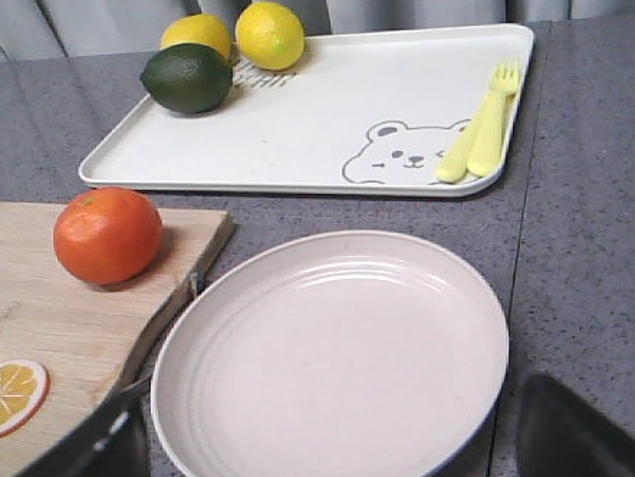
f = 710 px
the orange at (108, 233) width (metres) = 0.07
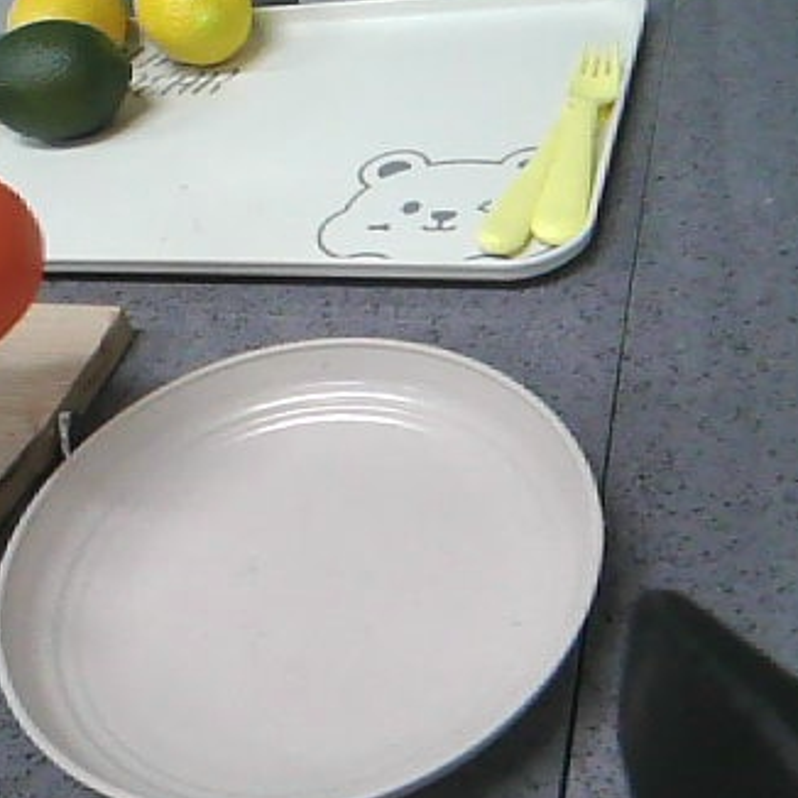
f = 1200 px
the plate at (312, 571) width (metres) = 0.19
